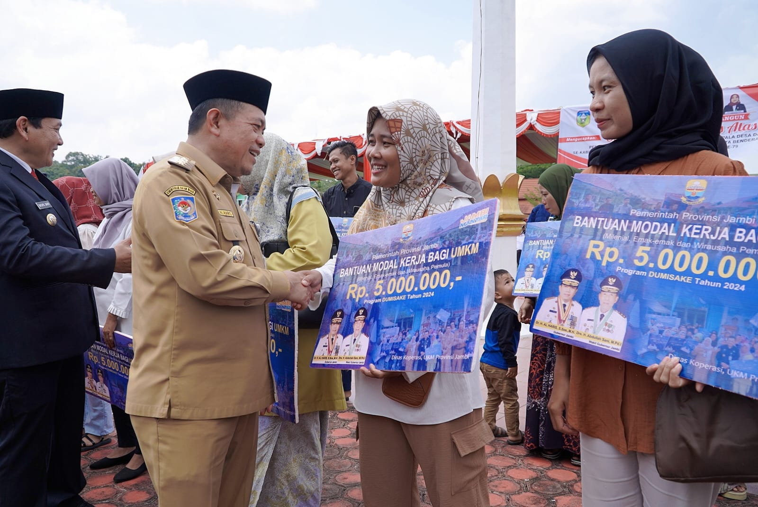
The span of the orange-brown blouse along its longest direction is 0.8 m.
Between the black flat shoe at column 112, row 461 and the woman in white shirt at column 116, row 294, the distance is 0.8 m.
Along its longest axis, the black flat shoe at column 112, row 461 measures 0.2 m.
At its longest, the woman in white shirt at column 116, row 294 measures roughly 1.5 m.
